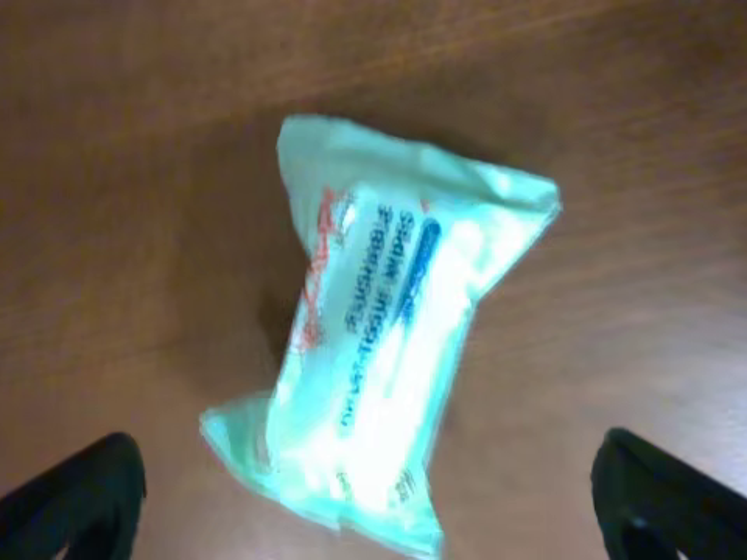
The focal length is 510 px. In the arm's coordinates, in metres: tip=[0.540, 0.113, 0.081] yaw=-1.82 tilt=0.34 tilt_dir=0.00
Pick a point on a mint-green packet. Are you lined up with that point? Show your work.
Mint-green packet: pixel (336, 451)
Where the gripper would land: (392, 387)
Offset right in the image ≈ -0.015 m
Offset up in the image ≈ -0.019 m
Image right, in the arm's axes = (cos(yaw), sin(yaw)) = (cos(-1.82), sin(-1.82)) = (-0.247, -0.969)
Image up, in the arm's axes = (-sin(yaw), cos(yaw)) = (0.969, -0.247)
Move = offset right × image right + offset up × image up = -0.015 × (-0.247, -0.969) + (-0.019) × (0.969, -0.247) = (-0.015, 0.019) m
New position = tip + move = (0.540, 0.113) + (-0.015, 0.019) = (0.525, 0.132) m
Length of the move = √((-0.015)² + 0.019²) = 0.024 m
Lined up (within 0.02 m)? 0.024 ≥ 0.02, so no
